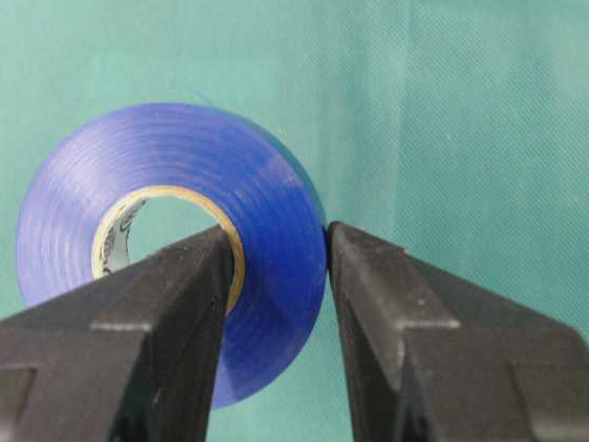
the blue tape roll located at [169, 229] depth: 26 cm
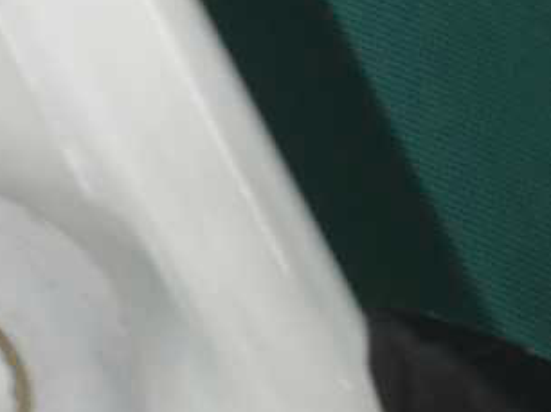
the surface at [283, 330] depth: 19 cm
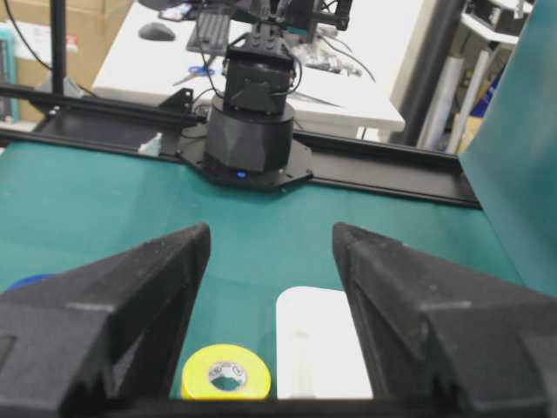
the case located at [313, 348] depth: 54 cm
